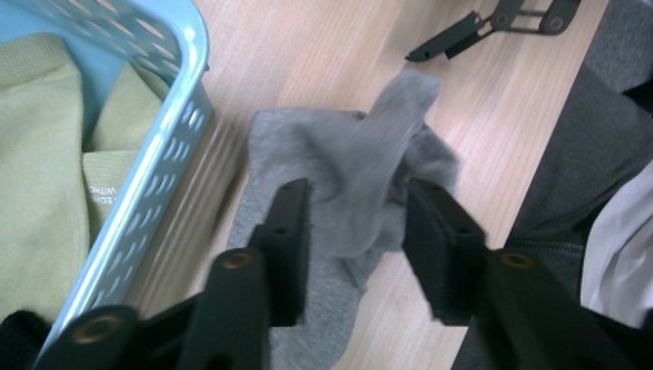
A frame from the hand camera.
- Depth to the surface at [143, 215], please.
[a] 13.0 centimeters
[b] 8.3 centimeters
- a
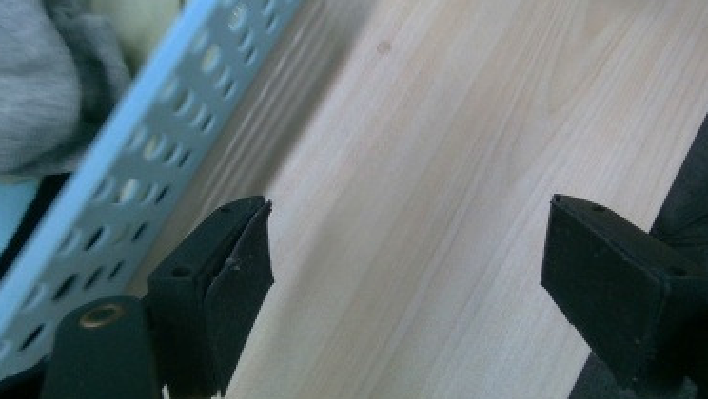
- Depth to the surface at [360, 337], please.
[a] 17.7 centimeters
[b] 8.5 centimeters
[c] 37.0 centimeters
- a
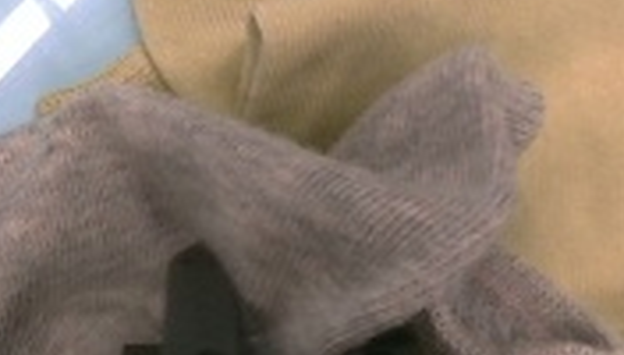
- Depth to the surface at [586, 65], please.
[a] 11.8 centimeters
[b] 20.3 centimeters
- a
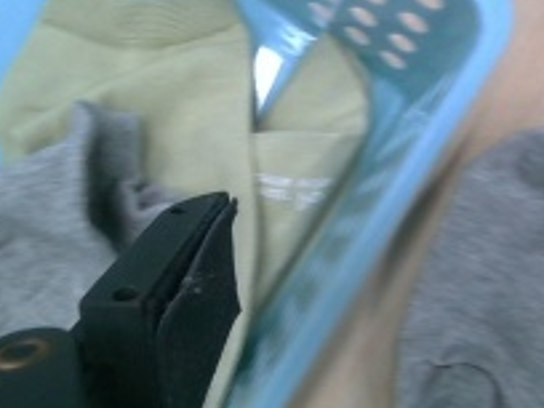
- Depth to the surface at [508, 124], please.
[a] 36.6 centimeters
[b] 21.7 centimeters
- b
